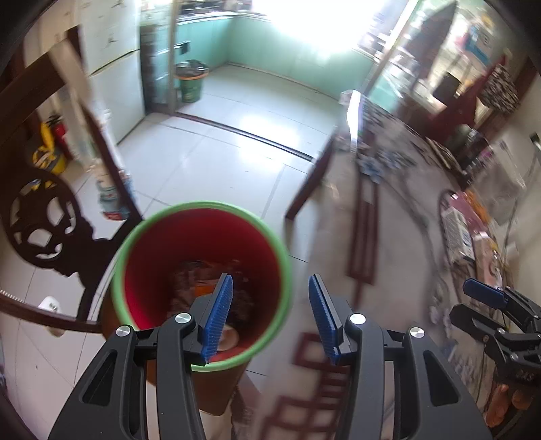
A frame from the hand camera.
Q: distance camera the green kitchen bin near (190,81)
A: 1.272 m
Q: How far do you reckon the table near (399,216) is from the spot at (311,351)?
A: 0.248 m
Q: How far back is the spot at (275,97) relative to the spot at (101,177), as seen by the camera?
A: 1.419 m
